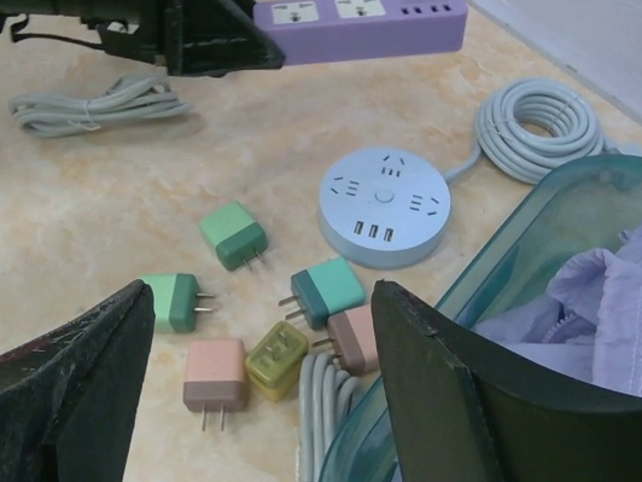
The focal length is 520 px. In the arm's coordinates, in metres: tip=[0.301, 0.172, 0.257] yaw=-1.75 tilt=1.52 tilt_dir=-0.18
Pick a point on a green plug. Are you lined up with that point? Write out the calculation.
Green plug: at (232, 231)
Going straight down, the gripper lands at: (283, 474)
Error right in the picture ≈ -0.039 m
Error up in the picture ≈ 0.176 m
Picture right, in the arm's axes = (cos(yaw), sin(yaw)) = (cos(-1.75), sin(-1.75)) = (-0.178, -0.984)
Picture up, in the arm's axes = (-sin(yaw), cos(yaw)) = (0.984, -0.178)
Move = error right × picture right + error up × picture up = -0.039 × (-0.178, -0.984) + 0.176 × (0.984, -0.178) = (0.180, 0.007) m
Target = tip + move = (0.301, 0.172) + (0.180, 0.007) = (0.481, 0.179) m
Distance to move = √(0.180² + 0.007²) = 0.180 m
Lined up (within 0.02 m)? 0.180 ≥ 0.02, so no
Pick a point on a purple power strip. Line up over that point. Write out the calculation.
Purple power strip: at (391, 23)
Going straight down, the gripper lands at: (283, 474)
Error right in the picture ≈ 0.084 m
Error up in the picture ≈ 0.270 m
Picture right, in the arm's axes = (cos(yaw), sin(yaw)) = (cos(-1.75), sin(-1.75)) = (-0.178, -0.984)
Picture up, in the arm's axes = (-sin(yaw), cos(yaw)) = (0.984, -0.178)
Move = error right × picture right + error up × picture up = 0.084 × (-0.178, -0.984) + 0.270 × (0.984, -0.178) = (0.251, -0.131) m
Target = tip + move = (0.301, 0.172) + (0.251, -0.131) = (0.552, 0.041) m
Distance to move = √(0.251² + (-0.131)²) = 0.283 m
Lined up already (within 0.02 m)? 0.283 ≥ 0.02, so no
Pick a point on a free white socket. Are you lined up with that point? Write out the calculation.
Free white socket: at (384, 192)
Going straight down, the gripper lands at: (283, 474)
Error right in the picture ≈ 0.087 m
Error up in the picture ≈ 0.207 m
Picture right, in the arm's axes = (cos(yaw), sin(yaw)) = (cos(-1.75), sin(-1.75)) = (-0.178, -0.984)
Picture up, in the arm's axes = (-sin(yaw), cos(yaw)) = (0.984, -0.178)
Move = error right × picture right + error up × picture up = 0.087 × (-0.178, -0.984) + 0.207 × (0.984, -0.178) = (0.188, -0.122) m
Target = tip + move = (0.301, 0.172) + (0.188, -0.122) = (0.489, 0.050) m
Distance to move = √(0.188² + (-0.122)²) = 0.224 m
Lined up (within 0.02 m)? 0.224 ≥ 0.02, so no
